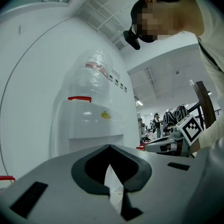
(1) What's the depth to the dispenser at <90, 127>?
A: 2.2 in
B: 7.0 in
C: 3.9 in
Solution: B
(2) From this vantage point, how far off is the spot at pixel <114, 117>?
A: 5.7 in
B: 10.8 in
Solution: B
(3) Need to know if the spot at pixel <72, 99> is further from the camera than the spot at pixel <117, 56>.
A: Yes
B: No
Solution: B
